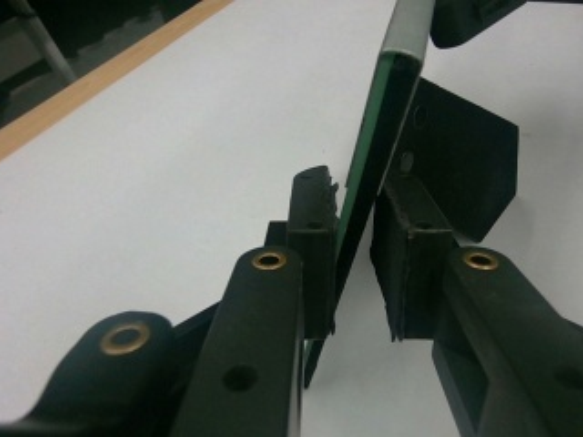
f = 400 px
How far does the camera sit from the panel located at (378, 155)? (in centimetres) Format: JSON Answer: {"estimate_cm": 8.4}
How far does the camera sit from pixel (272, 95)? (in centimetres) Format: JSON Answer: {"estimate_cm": 34.4}
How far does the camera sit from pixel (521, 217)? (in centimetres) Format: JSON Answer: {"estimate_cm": 21.4}
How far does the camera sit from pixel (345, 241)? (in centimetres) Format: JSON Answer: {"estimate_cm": 9.5}
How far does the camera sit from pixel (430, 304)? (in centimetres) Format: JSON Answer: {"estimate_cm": 8.2}
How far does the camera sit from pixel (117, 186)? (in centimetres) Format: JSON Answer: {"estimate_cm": 29.2}
